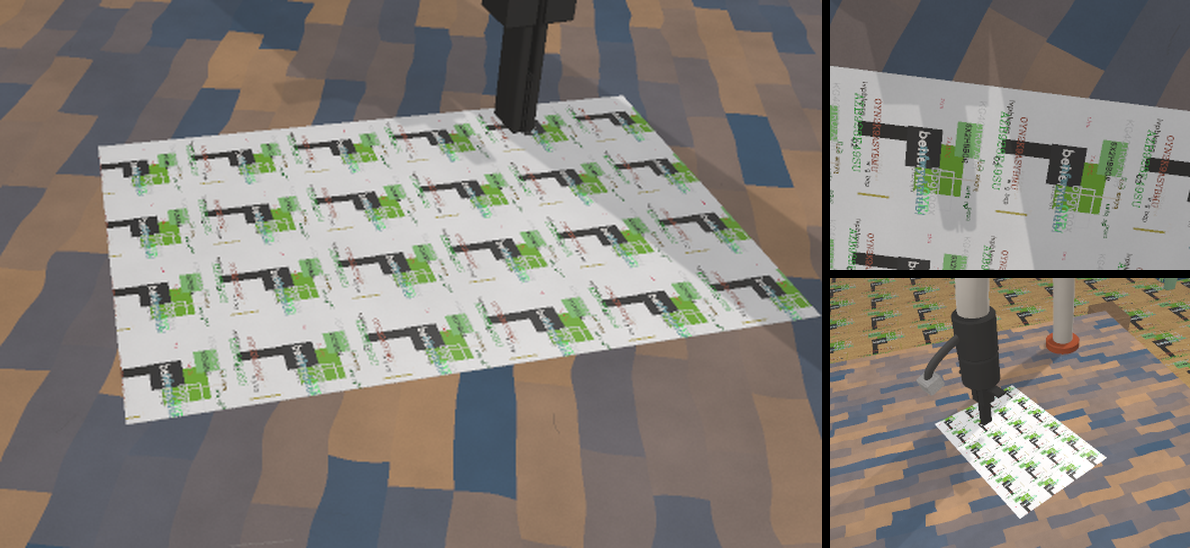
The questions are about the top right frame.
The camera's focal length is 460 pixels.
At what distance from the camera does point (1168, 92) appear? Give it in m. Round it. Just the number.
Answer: 0.17
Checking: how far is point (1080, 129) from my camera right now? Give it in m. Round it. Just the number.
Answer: 0.17
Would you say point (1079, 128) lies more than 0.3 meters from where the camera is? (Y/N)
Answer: N
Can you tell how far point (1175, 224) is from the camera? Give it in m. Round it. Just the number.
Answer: 0.18
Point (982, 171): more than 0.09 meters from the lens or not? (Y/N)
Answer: Y
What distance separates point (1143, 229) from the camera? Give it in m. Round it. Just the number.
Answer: 0.18
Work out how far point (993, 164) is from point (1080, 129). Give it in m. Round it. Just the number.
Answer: 0.03
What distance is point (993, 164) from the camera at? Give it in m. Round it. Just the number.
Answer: 0.17
